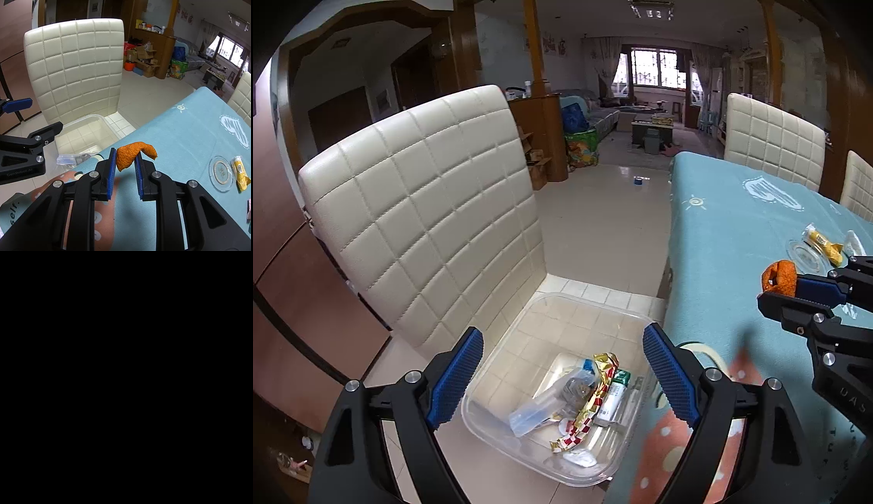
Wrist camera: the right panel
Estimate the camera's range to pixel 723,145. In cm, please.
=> 309.0 cm.
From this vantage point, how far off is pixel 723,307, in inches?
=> 7.0 in.
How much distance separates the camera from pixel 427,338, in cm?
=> 31.8 cm.
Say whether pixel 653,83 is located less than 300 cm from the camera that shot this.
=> No.
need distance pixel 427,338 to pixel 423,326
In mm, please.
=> 24 mm.
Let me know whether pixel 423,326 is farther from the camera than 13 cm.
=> Yes.
